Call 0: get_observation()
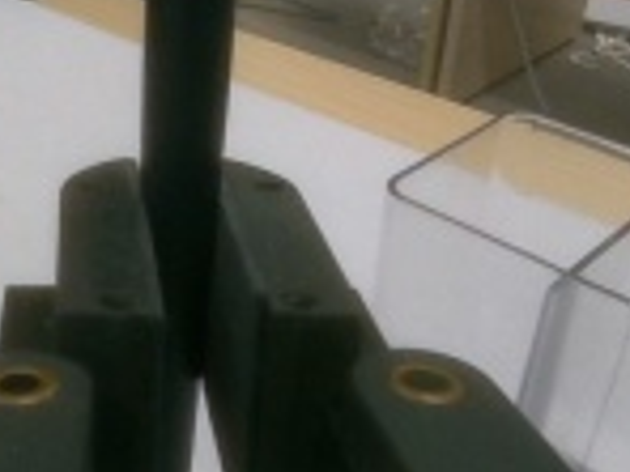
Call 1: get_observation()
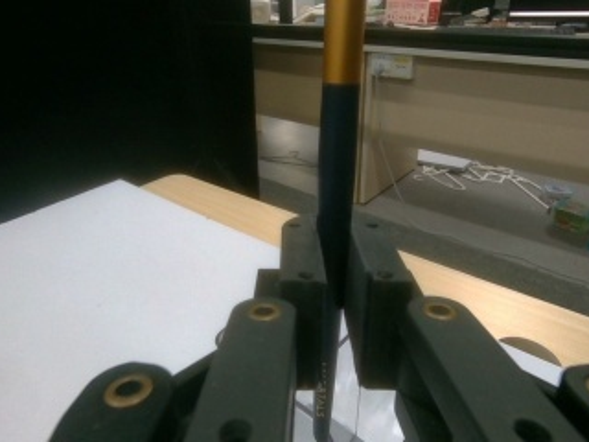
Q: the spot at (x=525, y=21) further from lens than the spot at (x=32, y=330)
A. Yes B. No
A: A. Yes
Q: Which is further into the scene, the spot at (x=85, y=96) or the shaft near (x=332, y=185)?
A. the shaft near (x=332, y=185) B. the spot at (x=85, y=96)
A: B. the spot at (x=85, y=96)
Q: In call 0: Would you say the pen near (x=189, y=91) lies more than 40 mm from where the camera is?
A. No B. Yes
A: B. Yes
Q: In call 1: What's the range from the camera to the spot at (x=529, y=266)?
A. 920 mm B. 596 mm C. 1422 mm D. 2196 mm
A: C. 1422 mm
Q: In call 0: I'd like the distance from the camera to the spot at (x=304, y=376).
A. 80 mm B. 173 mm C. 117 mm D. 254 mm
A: A. 80 mm
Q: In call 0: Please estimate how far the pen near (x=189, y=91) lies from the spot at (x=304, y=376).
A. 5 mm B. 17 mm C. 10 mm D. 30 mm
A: D. 30 mm
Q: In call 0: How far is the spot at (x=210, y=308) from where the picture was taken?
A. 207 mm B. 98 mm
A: B. 98 mm
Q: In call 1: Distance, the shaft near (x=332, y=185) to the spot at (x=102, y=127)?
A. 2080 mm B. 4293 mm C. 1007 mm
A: C. 1007 mm
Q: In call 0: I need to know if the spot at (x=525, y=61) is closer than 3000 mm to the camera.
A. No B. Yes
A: B. Yes
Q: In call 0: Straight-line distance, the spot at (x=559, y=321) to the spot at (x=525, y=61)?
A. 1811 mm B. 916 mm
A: A. 1811 mm
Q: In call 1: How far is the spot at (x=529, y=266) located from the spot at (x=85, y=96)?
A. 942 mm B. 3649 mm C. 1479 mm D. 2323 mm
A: C. 1479 mm
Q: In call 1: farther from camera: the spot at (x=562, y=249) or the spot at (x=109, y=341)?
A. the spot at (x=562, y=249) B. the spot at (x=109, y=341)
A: A. the spot at (x=562, y=249)
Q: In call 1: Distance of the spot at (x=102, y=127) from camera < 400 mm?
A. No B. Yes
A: A. No
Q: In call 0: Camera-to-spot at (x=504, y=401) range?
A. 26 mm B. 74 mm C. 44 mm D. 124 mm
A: B. 74 mm
